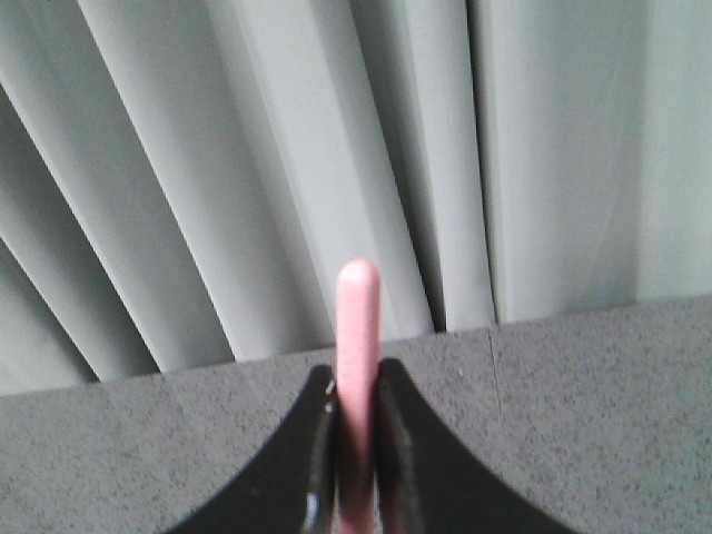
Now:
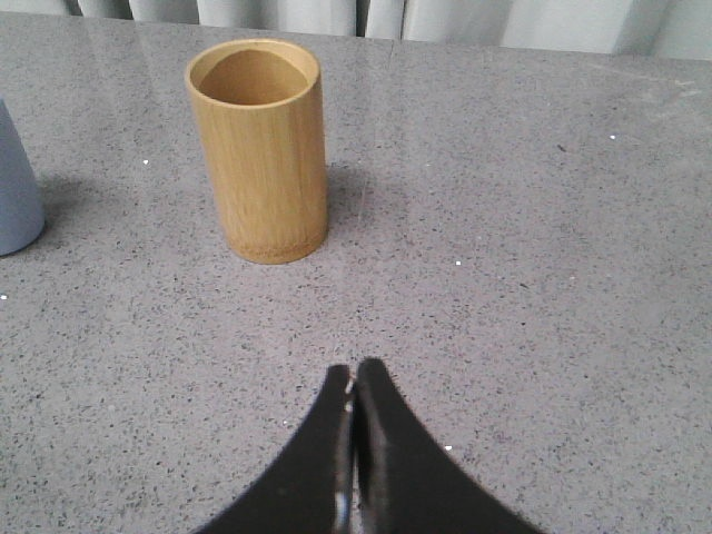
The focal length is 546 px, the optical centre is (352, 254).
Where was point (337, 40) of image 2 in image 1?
[412, 347]
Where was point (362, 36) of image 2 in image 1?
[443, 330]
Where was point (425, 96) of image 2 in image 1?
[574, 432]
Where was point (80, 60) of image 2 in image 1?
[83, 464]
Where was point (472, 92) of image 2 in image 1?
[648, 408]
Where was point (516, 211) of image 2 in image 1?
out of view
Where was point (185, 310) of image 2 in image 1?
out of view
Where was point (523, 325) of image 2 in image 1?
out of view
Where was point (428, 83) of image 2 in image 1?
[569, 403]
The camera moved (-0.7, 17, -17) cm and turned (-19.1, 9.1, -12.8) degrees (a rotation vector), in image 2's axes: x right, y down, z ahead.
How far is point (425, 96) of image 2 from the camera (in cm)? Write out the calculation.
Same point in image 1: (574, 432)
Lens distortion: small
With the camera's turn undone = (574, 432) rotated by (19.1, -9.1, 12.8) degrees = (448, 272)
Disparity in y = 272 - 96 = 176 px
Pixels from centre = 272 - 254 = 18 px
Depth = (focal length · move down - pixels from centre · move ahead) / disparity = (546 · 17 - 18 · (-17)) / 176 = (9282 - (-306)) / 176 = 9588 / 176 = 54.5 cm
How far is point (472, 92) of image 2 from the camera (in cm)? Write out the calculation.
Same point in image 1: (648, 408)
Lens distortion: small
With the camera's turn undone = (648, 408) rotated by (19.1, -9.1, 12.8) degrees = (516, 265)
Disparity in y = 265 - 92 = 173 px
Pixels from centre = 265 - 254 = 11 px
Depth = (focal length · move down - pixels from centre · move ahead) / disparity = (546 · 17 - 11 · (-17)) / 173 = (9282 - (-187)) / 173 = 9469 / 173 = 54.7 cm
